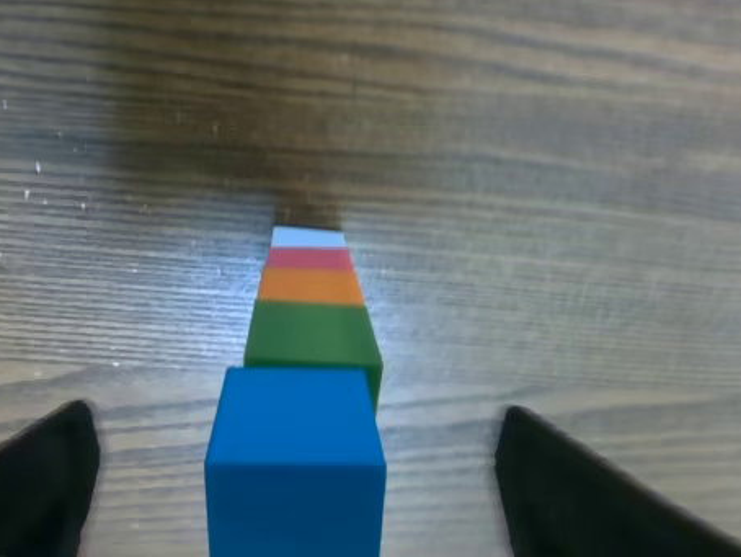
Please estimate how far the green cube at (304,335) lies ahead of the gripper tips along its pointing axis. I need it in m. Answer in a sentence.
Along the gripper's pointing direction, the green cube at (304,335) lies ahead of the fingertips by 0.017 meters.

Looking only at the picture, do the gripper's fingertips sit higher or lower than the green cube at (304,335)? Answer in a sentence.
In the picture, the gripper's fingertips appear lower than the green cube at (304,335).

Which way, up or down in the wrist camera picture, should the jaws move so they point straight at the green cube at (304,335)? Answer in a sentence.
In image space, the end effector points at the green cube at (304,335) after moving up.

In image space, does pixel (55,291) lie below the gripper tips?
No.

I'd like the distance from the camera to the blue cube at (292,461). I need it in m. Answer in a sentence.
The camera sees the blue cube at (292,461) at a depth of 0.076 meters.

